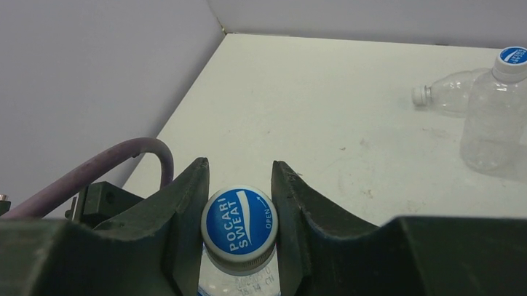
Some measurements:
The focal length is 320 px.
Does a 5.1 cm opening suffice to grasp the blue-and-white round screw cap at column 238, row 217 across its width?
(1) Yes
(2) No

(1)

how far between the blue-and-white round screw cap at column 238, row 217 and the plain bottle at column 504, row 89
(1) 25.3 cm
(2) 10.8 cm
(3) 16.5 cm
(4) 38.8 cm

(4)

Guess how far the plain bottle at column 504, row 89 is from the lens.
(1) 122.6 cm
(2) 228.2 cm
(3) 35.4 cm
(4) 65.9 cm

(3)

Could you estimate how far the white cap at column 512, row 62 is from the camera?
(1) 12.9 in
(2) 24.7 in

(1)

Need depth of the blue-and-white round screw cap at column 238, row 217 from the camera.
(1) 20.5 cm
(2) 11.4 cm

(2)

